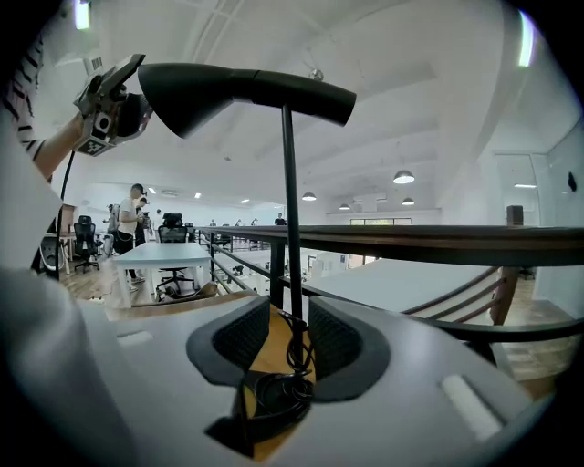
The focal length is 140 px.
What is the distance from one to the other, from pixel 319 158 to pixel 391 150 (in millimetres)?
2245

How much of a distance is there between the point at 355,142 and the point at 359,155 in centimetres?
58.3

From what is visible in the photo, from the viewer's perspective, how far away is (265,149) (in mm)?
3957

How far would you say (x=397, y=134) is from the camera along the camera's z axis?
258.5cm

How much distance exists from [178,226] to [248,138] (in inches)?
118.96

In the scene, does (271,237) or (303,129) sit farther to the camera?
(303,129)

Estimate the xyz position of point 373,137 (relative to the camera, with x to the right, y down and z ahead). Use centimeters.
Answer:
(225.6, -251.6, 294.8)

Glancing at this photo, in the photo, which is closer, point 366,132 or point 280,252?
point 280,252

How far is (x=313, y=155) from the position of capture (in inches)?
165.58

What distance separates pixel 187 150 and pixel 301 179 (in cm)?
440.6

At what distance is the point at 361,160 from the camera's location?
3.994 m

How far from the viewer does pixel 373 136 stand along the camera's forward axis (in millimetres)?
2914

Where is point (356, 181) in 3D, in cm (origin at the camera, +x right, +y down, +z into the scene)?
(271.9, -200.0, 513.0)

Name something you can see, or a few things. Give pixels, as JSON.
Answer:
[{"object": "thin black stem", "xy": [288, 183]}]

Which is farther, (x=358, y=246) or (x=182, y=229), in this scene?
(x=182, y=229)

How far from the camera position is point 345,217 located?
6.323m

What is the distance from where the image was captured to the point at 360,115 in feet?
7.969

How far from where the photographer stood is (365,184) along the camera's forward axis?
5153mm
